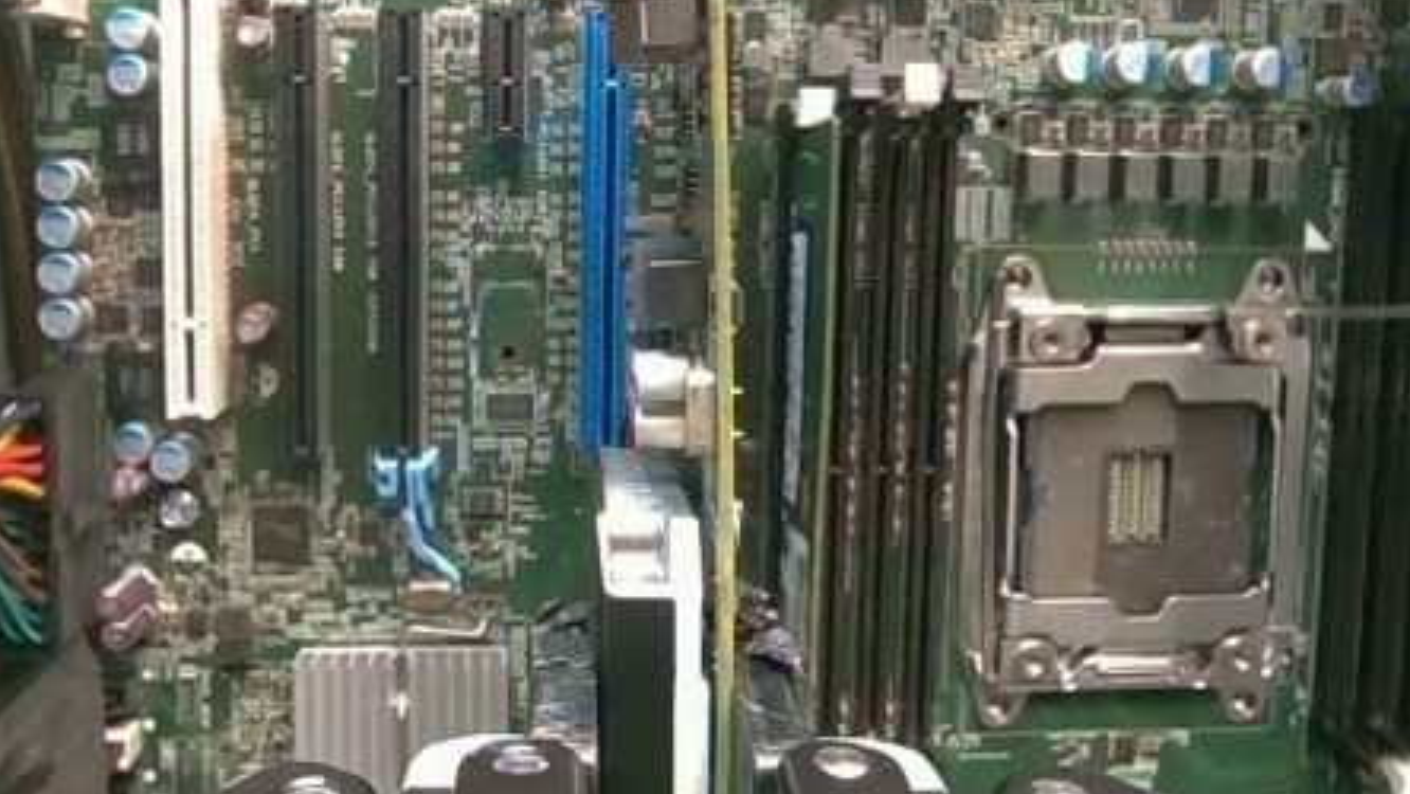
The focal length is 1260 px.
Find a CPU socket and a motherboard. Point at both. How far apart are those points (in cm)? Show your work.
CPU socket: at (1132, 439), depth ~ 26.7 cm
Motherboard: at (1103, 93), depth ~ 26.2 cm
Gap in the image plane ~ 7.4 cm
Depth gap = 26.7 - 26.2 = 0.5 cm
Straight-line distance = sqrt(gap in the image plane**2 + depth gap**2) = sqrt(7.4**2 + 0.5**2) = 7.4 cm
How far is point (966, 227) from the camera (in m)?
0.263
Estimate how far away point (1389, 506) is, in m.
0.270
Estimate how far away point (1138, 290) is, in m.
0.266
